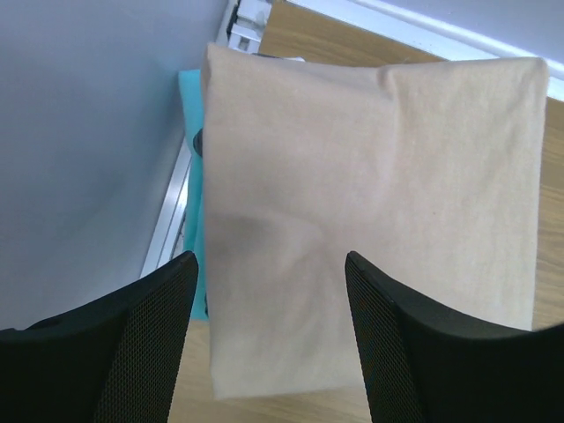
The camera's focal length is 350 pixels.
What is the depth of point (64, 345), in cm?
6.1
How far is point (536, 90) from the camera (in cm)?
22.8
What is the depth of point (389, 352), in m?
0.089
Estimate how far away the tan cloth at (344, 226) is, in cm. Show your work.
Physical size: about 23.0 cm
Endpoints: (205, 221), (536, 234)
Apparent size = sqrt((536 - 205)^2 + (234 - 221)^2) = 331 px
Distance = focal length * physical size / apparent size = 350 * 23.0 / 331 = 24.3 cm
